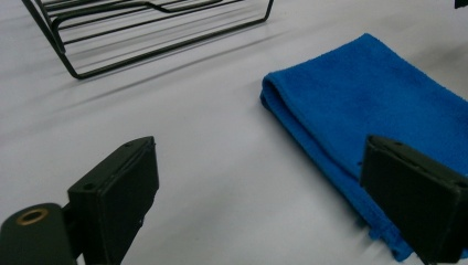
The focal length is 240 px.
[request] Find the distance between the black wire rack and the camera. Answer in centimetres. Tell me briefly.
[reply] Close to 21.5 cm.
